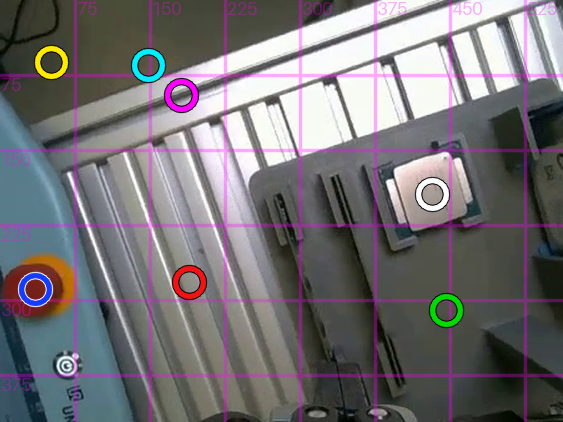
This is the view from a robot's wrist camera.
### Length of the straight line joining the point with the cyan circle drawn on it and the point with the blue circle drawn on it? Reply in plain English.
The distance of the point with the cyan circle drawn on it from the point with the blue circle drawn on it is about 101.4 centimeters.

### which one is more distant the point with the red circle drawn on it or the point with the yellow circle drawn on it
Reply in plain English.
Seen from the camera, of the point with the red circle drawn on it and the point with the yellow circle drawn on it the further one is the point with the yellow circle drawn on it.

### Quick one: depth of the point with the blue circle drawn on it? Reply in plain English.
The camera sees the point with the blue circle drawn on it at a depth of 26.8 centimeters.

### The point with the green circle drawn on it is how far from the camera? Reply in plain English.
By my estimate, the point with the green circle drawn on it is 31.4 centimeters from the camera.

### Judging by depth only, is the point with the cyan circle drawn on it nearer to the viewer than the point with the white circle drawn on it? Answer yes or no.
no

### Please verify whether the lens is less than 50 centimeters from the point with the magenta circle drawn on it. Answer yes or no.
yes

